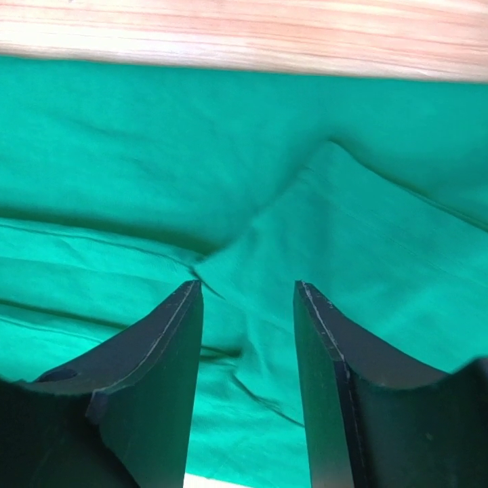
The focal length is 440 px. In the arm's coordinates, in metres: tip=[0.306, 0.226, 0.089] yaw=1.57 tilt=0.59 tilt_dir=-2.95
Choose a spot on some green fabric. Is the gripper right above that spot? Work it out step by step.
Green fabric: at (44, 187)
Where the gripper would land: (267, 235)
Gap right in the image ≈ -0.115 m
Gap up in the image ≈ 0.024 m
Image right, in the arm's axes = (cos(yaw), sin(yaw)) = (cos(1.57), sin(1.57)) = (0.001, 1.000)
Image up, in the arm's axes = (-sin(yaw), cos(yaw)) = (-1.000, 0.001)
Move = gap right × image right + gap up × image up = -0.115 × (0.001, 1.000) + 0.024 × (-1.000, 0.001) = (-0.024, -0.115) m
Goal = tip + move = (0.306, 0.226) + (-0.024, -0.115) = (0.282, 0.111) m
Distance to move = √((-0.024)² + (-0.115)²) = 0.117 m
Lined up (within 0.02 m)? 0.117 ≥ 0.02, so no
